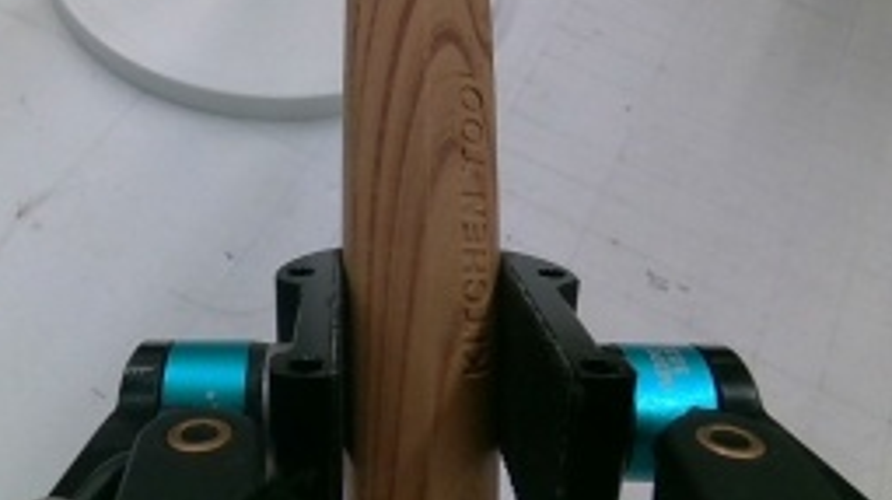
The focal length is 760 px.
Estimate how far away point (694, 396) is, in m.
0.069
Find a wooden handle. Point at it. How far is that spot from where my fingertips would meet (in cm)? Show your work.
Where the fingertips would meet: pixel (411, 330), depth ≈ 11.4 cm
Wooden handle: pixel (421, 236), depth ≈ 8.4 cm
Forward = object depth - fingertip depth = 8.4 - 11.4 = -3.0 cm
Right of the fingertips ≈ -0.1 cm
Down from the fingertips ≈ -1.2 cm
Total distance = √(forward² + right² + down²) = √((-3.0)² + (-0.1)² + (-1.2)²) = 3.2 cm
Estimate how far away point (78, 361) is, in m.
0.249
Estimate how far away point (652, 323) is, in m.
0.271
